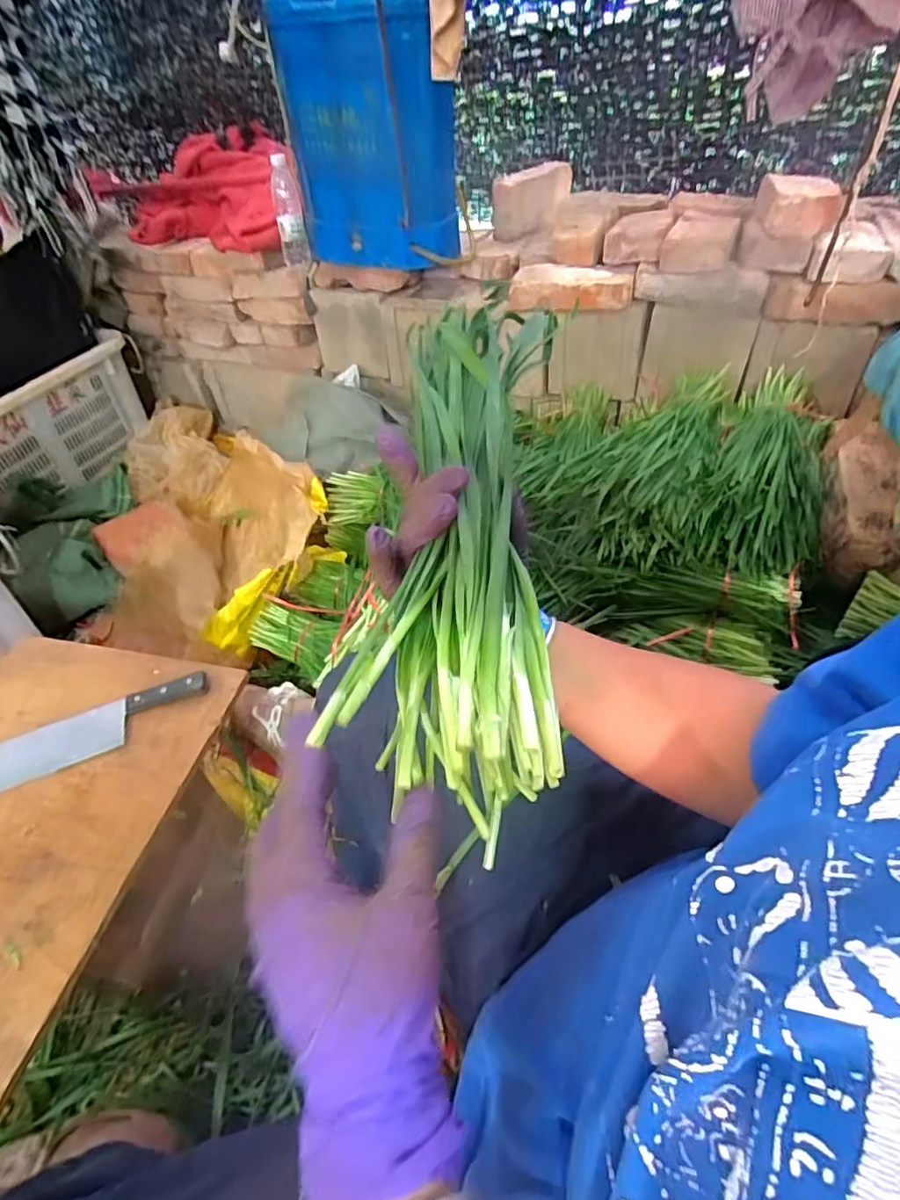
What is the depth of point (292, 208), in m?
1.367
